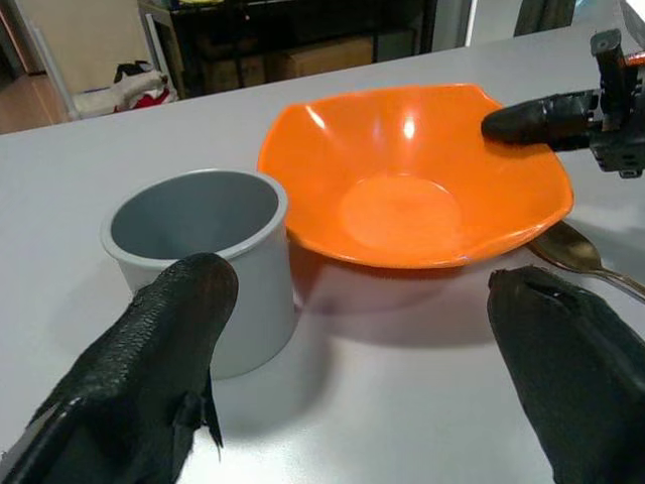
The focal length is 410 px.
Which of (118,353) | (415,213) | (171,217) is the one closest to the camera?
(118,353)

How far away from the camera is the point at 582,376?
70 mm

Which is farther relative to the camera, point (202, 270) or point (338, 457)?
point (338, 457)

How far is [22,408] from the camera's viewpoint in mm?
199

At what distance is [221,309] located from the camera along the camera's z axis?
0.10m

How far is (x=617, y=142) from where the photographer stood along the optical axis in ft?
0.78

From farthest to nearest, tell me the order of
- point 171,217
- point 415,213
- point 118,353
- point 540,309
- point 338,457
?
point 415,213 > point 171,217 > point 338,457 > point 540,309 > point 118,353

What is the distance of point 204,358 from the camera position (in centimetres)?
8.2

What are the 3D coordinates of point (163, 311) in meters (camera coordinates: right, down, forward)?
(-0.026, 0.011, 0.066)

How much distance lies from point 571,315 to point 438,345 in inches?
6.14

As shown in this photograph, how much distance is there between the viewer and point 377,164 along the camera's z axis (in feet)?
1.19

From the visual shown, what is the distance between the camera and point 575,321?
0.229 feet

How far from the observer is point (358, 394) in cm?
19.8

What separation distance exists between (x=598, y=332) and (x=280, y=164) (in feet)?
0.85

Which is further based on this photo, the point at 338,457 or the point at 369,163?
the point at 369,163

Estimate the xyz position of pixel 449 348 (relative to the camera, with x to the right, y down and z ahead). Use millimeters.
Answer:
(66, 56, 218)

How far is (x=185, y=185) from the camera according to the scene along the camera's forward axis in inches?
9.02

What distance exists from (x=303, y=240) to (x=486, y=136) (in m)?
0.18

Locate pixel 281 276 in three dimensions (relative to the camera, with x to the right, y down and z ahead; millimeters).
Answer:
(-21, 16, 201)

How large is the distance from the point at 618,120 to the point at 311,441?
0.24 m

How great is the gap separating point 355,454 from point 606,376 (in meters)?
0.14

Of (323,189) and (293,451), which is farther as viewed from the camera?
(323,189)

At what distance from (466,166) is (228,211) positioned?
0.20 meters
